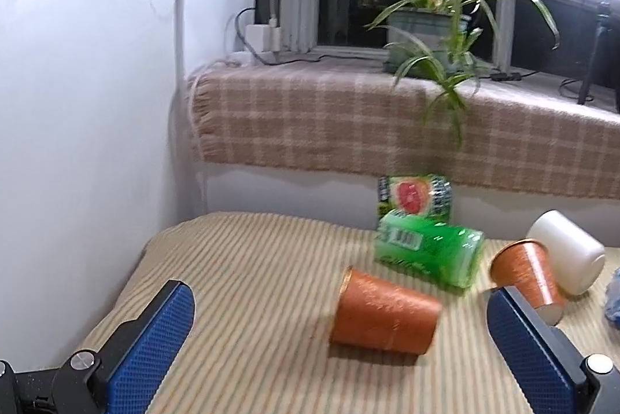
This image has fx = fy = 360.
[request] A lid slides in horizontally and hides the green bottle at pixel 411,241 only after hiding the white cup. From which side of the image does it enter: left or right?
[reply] right
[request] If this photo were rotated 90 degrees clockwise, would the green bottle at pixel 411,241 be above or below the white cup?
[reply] above
